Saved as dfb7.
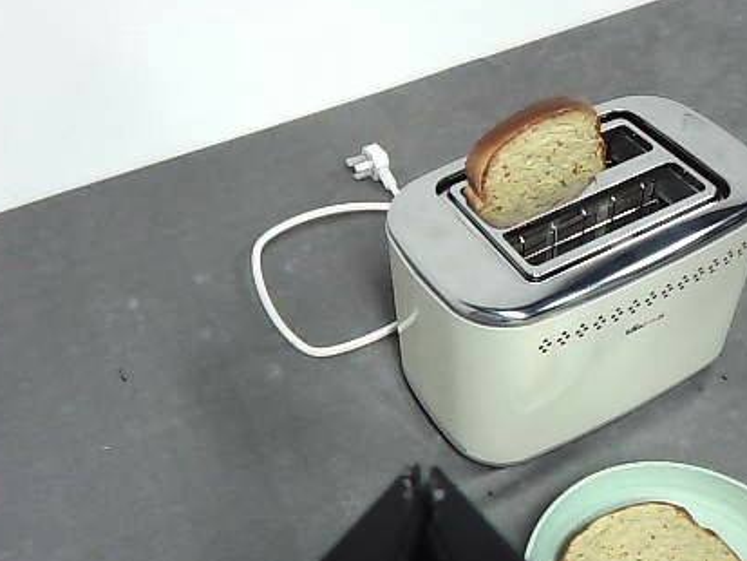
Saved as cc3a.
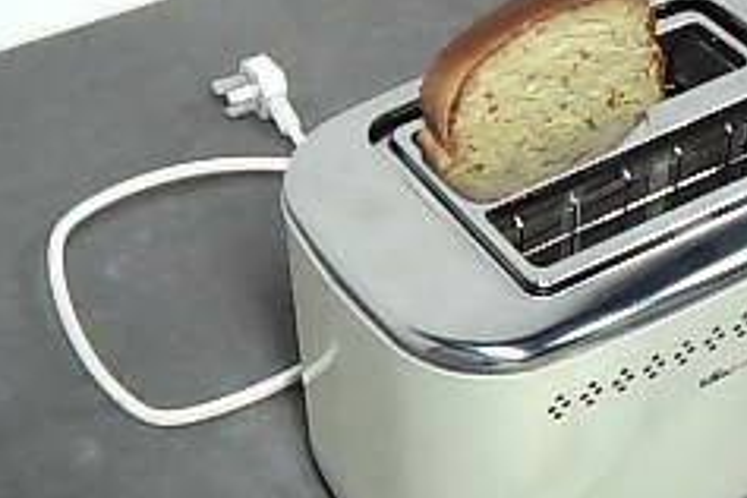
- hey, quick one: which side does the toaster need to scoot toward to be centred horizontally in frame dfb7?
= left
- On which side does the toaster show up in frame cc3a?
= right
